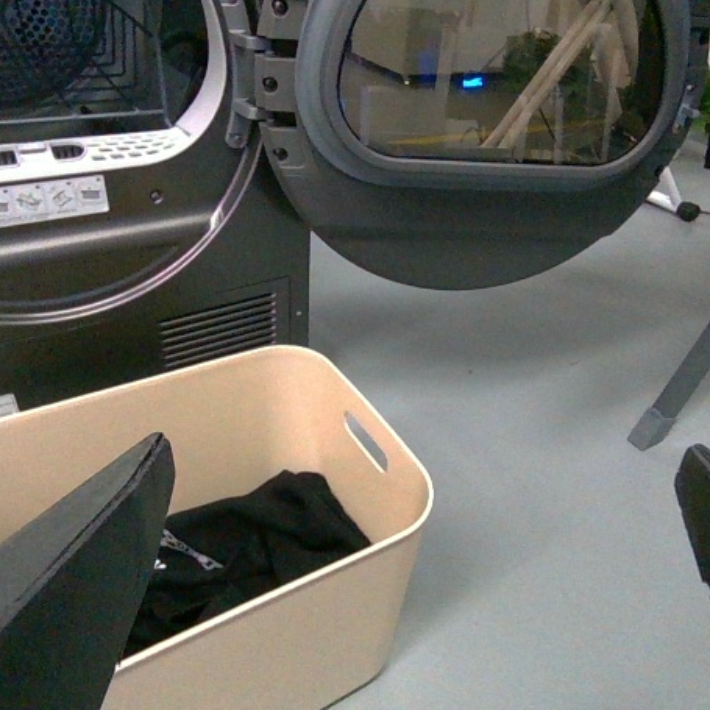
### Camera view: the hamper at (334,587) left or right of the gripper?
left

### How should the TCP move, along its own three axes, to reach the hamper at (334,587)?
left 2.9 centimetres; down 28.1 centimetres; forward 19.9 centimetres

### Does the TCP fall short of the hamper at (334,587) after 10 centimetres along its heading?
yes

